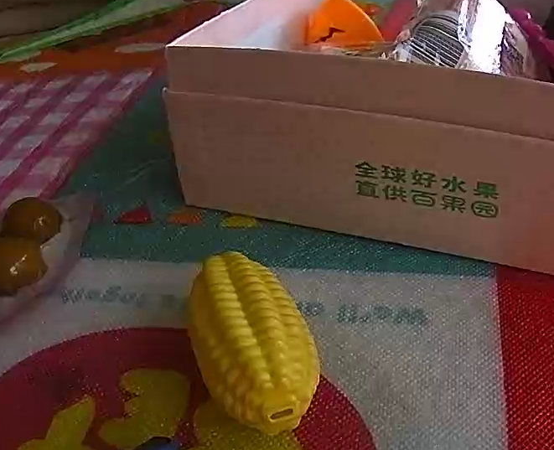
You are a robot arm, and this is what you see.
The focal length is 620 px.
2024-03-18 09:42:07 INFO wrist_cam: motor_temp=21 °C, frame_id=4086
- Estimate depth: the yellow toy corn cob near (255,354). [cm]
= 15.0
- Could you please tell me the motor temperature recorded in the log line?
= The recorded motor temperature is 21 °C.
- How far does point (472,33) sit from the pink cardboard box near (459,170) in cm?
= 6.2
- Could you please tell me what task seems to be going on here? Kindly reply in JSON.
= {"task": "possibly picking up an item from the table, perhaps to put it in the box", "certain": false}
- At what distance from the camera does point (47,288) appear in cm?
= 22.5
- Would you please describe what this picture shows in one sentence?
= A yellow toy corn cob lies on a colourful patterned tablecloth in front of an open pale pink box holding assorted items, with two brownish round items in clear plastic at the left.
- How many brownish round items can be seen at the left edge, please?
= Two round items.
